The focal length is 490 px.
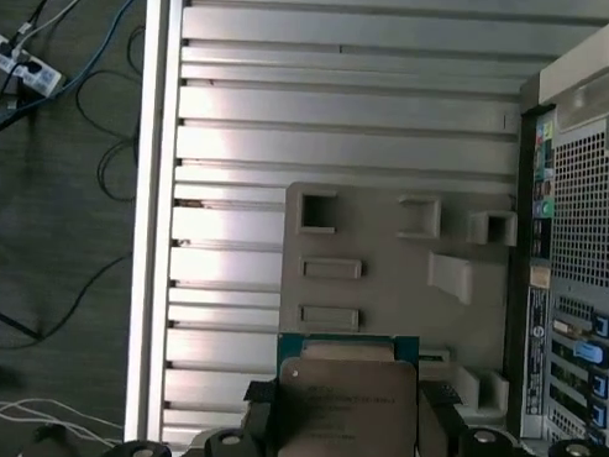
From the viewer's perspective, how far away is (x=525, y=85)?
1.443ft

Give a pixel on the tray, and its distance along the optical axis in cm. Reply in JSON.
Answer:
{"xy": [382, 283], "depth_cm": 46.9}

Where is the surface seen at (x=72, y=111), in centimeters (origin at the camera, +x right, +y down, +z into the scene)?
(-62.3, -31.3, 131.3)

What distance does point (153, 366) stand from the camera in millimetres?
483

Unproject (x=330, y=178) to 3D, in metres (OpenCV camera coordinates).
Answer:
(0.025, -0.049, 0.475)

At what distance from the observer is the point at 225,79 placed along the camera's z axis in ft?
1.57

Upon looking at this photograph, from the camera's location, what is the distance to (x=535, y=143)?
44.7 cm

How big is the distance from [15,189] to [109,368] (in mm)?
543

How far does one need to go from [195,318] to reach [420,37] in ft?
1.16

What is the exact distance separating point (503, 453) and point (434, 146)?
39.7 cm

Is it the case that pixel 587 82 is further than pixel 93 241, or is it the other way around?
pixel 93 241

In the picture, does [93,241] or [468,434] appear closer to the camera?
[468,434]

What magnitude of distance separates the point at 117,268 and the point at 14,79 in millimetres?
557

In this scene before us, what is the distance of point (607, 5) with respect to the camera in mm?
462

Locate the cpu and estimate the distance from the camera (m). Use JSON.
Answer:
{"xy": [345, 431], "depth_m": 0.148}

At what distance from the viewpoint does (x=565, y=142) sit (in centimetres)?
39.4

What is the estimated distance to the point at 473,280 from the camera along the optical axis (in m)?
0.33

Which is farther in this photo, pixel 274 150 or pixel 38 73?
pixel 38 73

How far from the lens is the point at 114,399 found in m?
1.32
